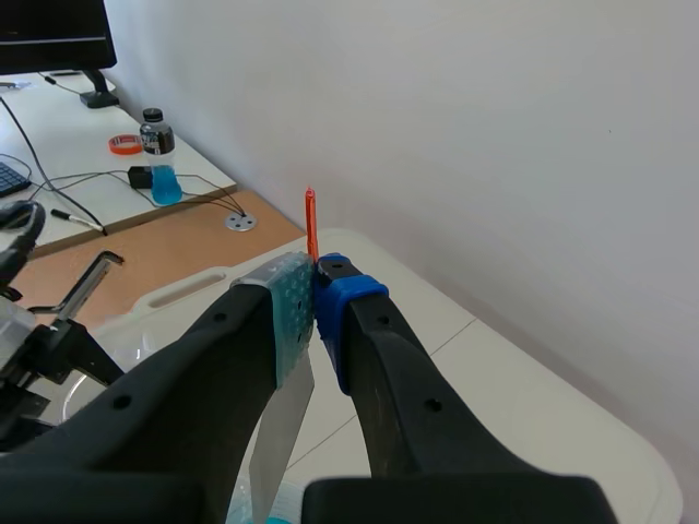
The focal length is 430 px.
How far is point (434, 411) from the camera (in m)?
0.068
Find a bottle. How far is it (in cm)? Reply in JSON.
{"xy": [156, 133], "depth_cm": 92.7}
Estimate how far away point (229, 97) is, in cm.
105.2
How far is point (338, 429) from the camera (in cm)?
43.7
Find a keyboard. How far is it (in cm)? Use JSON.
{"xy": [18, 180], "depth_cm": 102.2}
